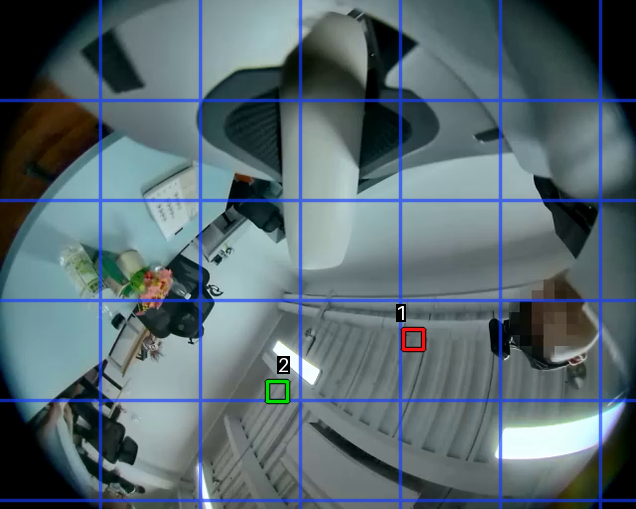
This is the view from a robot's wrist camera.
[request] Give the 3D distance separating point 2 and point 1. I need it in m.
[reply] 2.62 metres.
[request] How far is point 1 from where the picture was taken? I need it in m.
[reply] 1.53 metres.
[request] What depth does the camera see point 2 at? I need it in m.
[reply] 2.25 metres.
